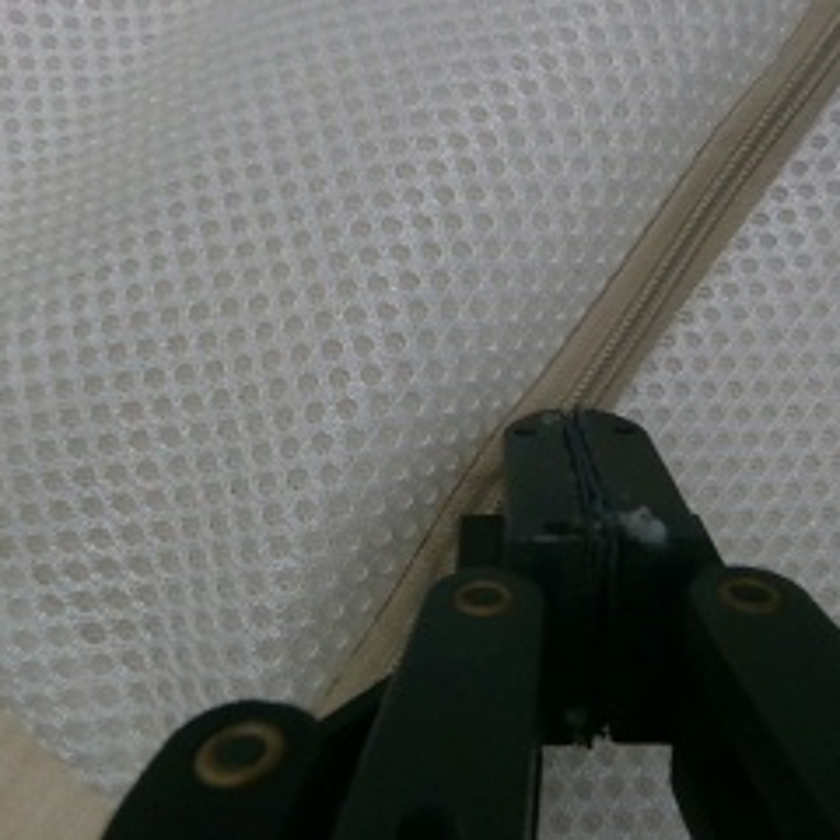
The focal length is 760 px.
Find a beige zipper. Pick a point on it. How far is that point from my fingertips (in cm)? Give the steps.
Where the fingertips would meet: at (572, 470), depth ≈ 11.4 cm
Beige zipper: at (747, 148), depth ≈ 13.5 cm
Ahead = object depth − fingertip depth = 13.5 − 11.4 = 2.1 cm
Right of the fingertips ≈ 3.3 cm
Down from the fingertips ≈ -5.6 cm
Distance = √(ahead² + right² + down²) = √(2.1² + 3.3² + (-5.6)²) = 6.8 cm
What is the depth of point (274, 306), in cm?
10.6
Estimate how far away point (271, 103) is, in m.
0.13
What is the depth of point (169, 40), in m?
0.14
